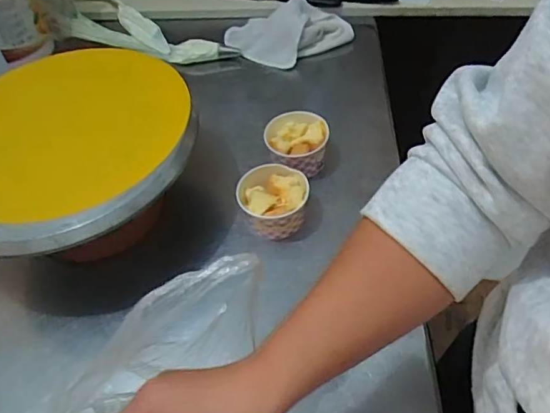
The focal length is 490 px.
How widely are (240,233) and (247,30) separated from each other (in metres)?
0.430

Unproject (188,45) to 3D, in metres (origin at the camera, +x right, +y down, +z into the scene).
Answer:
(-0.144, -0.267, 0.817)

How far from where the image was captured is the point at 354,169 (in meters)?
0.652

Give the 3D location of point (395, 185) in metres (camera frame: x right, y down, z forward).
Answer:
(0.077, -0.014, 0.310)

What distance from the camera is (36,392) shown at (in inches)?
19.53

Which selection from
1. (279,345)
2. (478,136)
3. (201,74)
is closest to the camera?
(478,136)

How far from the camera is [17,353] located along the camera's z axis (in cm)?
52.4

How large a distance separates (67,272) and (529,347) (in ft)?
1.603

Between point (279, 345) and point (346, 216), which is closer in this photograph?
point (279, 345)

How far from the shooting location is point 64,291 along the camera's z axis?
0.559 metres

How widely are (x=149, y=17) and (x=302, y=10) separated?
27.9cm

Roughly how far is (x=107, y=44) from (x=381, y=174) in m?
0.528

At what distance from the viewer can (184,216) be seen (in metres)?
0.638

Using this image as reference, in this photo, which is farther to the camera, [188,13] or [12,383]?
[188,13]

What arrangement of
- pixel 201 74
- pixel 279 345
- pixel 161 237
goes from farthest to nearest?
pixel 201 74
pixel 161 237
pixel 279 345

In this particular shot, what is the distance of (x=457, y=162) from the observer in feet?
0.933

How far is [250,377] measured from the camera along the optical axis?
0.993 ft

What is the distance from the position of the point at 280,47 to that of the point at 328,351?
2.051ft

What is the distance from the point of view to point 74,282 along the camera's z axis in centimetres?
56.8

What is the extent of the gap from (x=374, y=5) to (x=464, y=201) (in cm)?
70.5

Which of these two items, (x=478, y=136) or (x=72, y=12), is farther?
(x=72, y=12)

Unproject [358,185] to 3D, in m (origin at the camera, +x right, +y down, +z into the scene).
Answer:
(0.108, -0.028, 0.631)

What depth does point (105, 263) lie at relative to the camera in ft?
1.943
